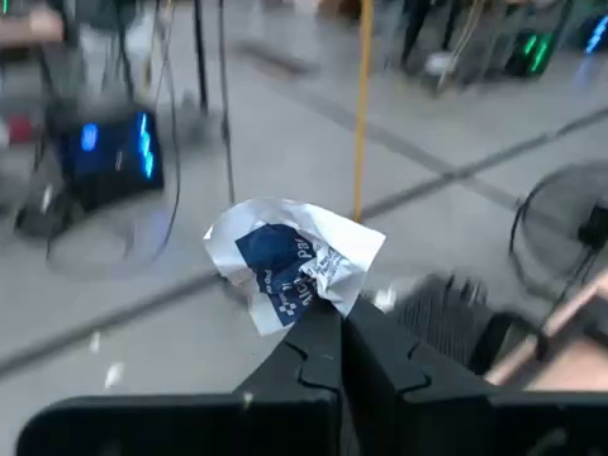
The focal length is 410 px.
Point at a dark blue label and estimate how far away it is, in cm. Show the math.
Pixel: (274, 248)
Opposite edges: (258, 284), (314, 254)
Apparent span = sqrt((314 - 258)**2 + (284 - 254)**2) = 64 px
True span ~ 1.7 cm
Depth = focal length * true span / apparent span = 410 * 1.7 / 64 = 10.9 cm
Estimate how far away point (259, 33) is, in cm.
502.6
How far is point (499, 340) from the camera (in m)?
0.498
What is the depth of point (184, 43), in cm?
364.3
